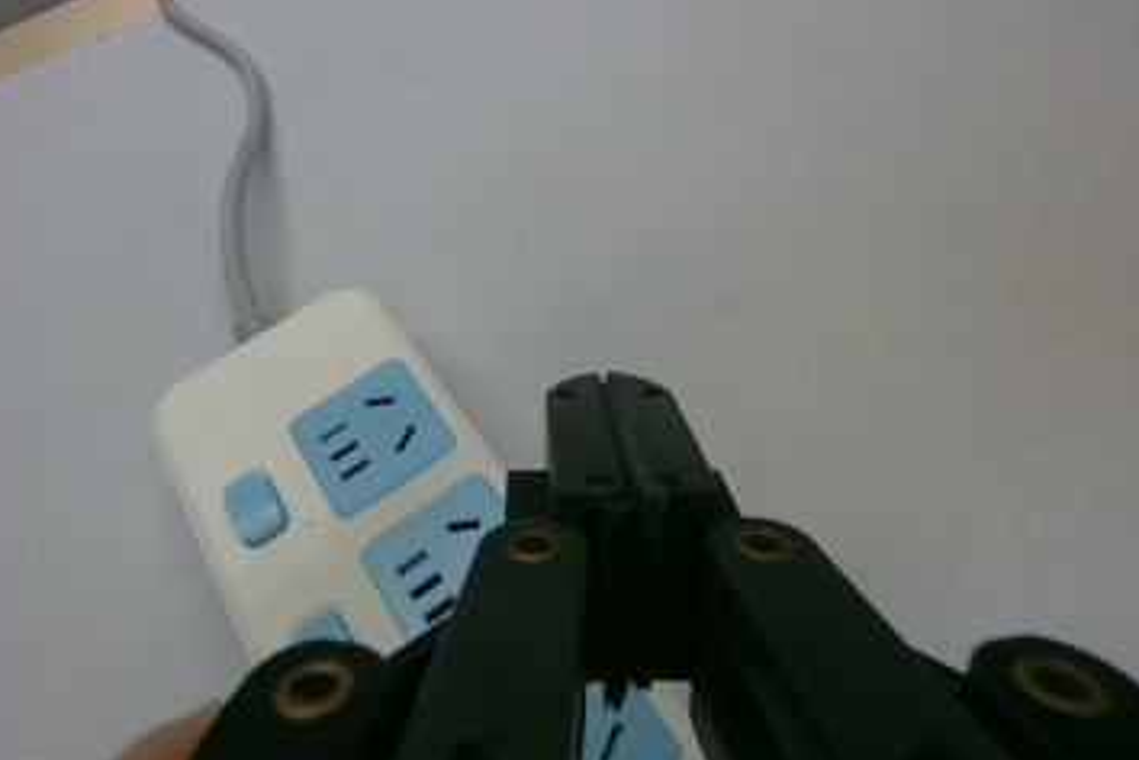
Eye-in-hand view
Would a 3 centimeters slot accommodate the blue switch button at (255, 503) widthwise?
=> Yes.
Roughly how far is the power strip at (336, 471) from the blue switch button at (255, 503) in the actual scene? Reply in plain English.
=> The real-world distance between the power strip at (336, 471) and the blue switch button at (255, 503) is approximately 2 centimeters.
